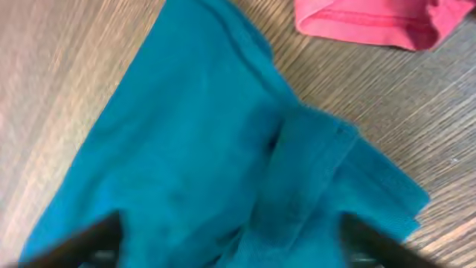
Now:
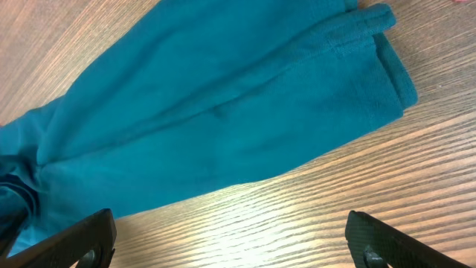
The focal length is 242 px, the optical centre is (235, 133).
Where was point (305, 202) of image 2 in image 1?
out of view
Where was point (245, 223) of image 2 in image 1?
out of view
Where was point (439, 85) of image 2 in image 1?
[453, 158]
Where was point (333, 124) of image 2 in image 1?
[329, 243]
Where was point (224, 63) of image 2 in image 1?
[172, 192]
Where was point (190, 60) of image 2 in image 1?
[135, 196]
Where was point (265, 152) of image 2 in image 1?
out of view
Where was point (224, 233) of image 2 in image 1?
out of view
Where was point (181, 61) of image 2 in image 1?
[127, 199]
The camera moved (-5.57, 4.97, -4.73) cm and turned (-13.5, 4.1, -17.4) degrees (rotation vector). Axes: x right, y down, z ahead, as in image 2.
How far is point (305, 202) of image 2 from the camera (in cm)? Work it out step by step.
Same point in image 1: out of view, so can't triangulate
Depth by eye ≈ 23.6 cm
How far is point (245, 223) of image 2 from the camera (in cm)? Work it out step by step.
Same point in image 1: out of view, so can't triangulate
Depth by eye ≈ 26.8 cm
